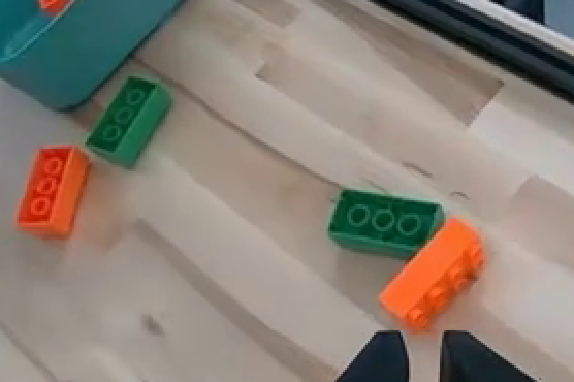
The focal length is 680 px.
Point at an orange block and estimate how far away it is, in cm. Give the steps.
Pixel: (444, 267)
Edge pixels: (398, 316), (476, 233)
Size in the image = sqrt((476 - 398)**2 + (316 - 233)**2) = 114 px
Actual size ~ 6.3 cm
Depth = focal length * actual size / size in the image = 680 * 6.3 / 114 = 37.6 cm
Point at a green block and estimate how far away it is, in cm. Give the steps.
Pixel: (141, 104)
Edge pixels: (107, 158), (154, 83)
Size in the image = sqrt((154 - 107)**2 + (158 - 83)**2) = 89 px
Actual size ~ 6.6 cm
Depth = focal length * actual size / size in the image = 680 * 6.6 / 89 = 50.4 cm
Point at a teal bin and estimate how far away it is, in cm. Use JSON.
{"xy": [50, 52], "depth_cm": 47.2}
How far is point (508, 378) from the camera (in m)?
0.086
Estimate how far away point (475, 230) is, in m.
0.408
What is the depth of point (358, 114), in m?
0.462
